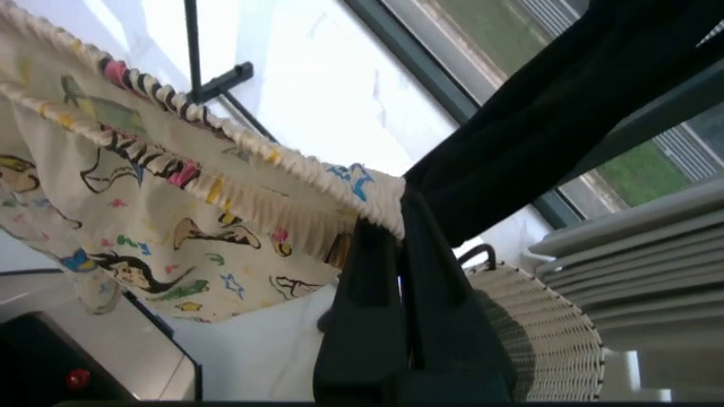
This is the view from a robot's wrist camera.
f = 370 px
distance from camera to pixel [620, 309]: 1075 mm.
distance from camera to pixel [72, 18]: 1008 mm.
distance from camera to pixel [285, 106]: 1139 mm.
